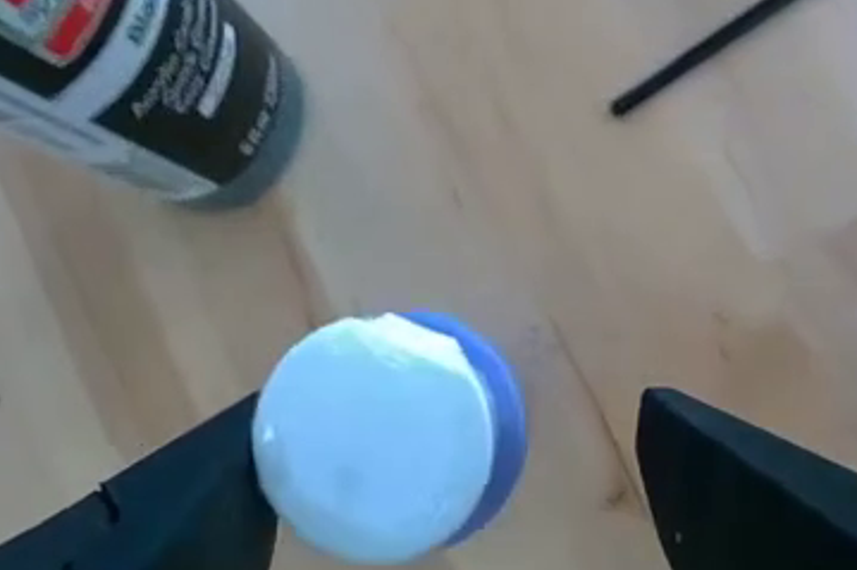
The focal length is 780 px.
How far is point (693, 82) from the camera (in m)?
0.175
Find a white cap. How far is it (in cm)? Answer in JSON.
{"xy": [375, 423], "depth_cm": 8.2}
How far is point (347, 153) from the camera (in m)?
0.194
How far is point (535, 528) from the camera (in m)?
0.173
